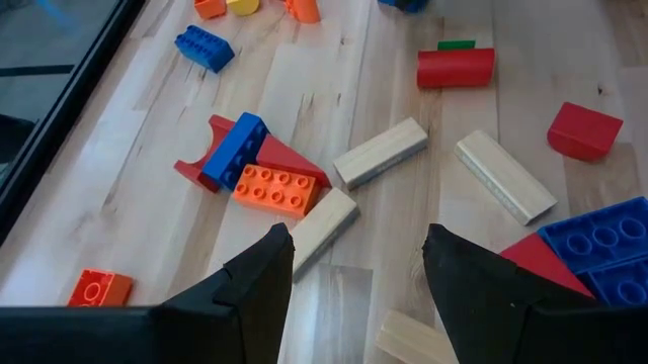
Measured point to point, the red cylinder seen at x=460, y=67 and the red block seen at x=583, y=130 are 0.10 m apart.
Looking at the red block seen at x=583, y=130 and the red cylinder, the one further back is the red cylinder.
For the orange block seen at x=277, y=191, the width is 0.03 m.
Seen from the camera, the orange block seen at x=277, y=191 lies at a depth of 0.26 m.
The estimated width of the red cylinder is 0.03 m.
